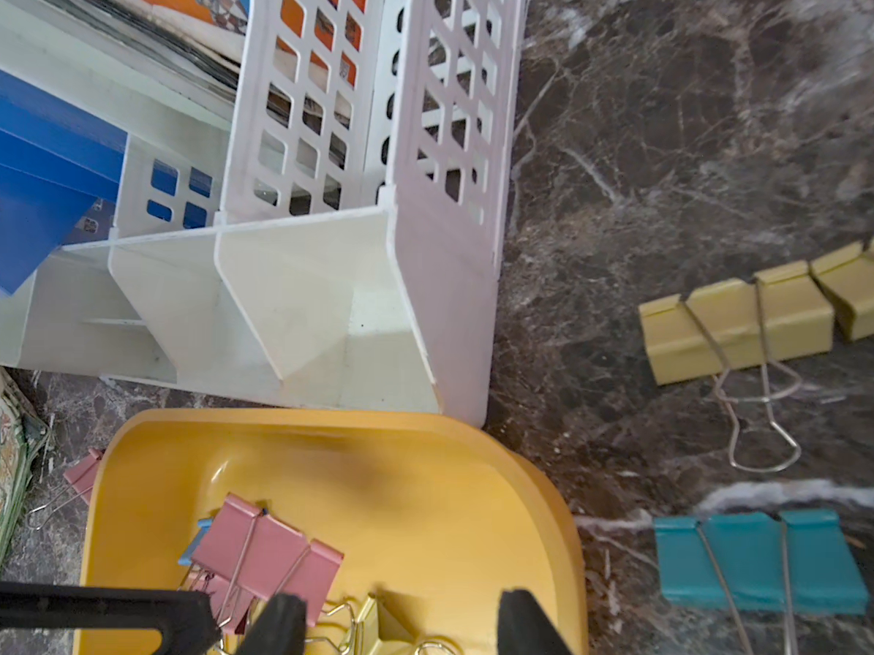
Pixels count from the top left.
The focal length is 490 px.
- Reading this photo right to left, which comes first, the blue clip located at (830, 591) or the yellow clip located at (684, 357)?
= the blue clip
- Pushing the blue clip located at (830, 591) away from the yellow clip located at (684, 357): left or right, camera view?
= right
